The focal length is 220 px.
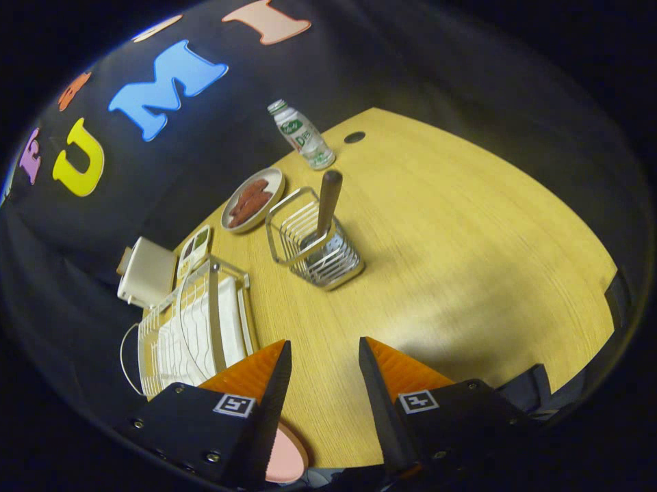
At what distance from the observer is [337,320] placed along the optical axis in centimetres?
24.6

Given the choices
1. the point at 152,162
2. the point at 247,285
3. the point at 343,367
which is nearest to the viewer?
the point at 343,367

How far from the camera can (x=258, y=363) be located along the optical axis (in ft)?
0.34

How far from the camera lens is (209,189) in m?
0.62

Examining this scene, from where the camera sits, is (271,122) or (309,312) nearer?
(309,312)

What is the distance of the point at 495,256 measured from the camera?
18.0 centimetres

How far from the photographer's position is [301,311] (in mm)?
281

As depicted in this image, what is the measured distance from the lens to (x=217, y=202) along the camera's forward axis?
664 mm

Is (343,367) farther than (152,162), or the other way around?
(152,162)

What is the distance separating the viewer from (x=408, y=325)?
0.651ft

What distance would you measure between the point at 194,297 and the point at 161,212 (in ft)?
1.34

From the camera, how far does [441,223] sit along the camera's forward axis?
23.5cm

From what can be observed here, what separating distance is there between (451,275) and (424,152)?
0.24 meters

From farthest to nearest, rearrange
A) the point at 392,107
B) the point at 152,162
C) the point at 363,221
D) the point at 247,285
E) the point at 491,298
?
the point at 392,107, the point at 152,162, the point at 247,285, the point at 363,221, the point at 491,298

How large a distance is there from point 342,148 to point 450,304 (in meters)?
0.41

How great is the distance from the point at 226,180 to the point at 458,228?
645mm

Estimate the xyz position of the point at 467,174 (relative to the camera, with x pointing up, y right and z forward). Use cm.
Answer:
(11.2, 18.5, 24.5)

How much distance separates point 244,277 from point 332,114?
56.0cm

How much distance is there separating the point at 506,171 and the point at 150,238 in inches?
39.73

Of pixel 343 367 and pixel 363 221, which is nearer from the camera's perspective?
pixel 343 367

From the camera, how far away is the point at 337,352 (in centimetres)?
22.3

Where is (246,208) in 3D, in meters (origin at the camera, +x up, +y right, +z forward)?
(0.104, -0.193, 0.496)

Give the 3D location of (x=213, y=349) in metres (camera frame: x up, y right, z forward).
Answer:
(-0.139, -0.136, 0.212)
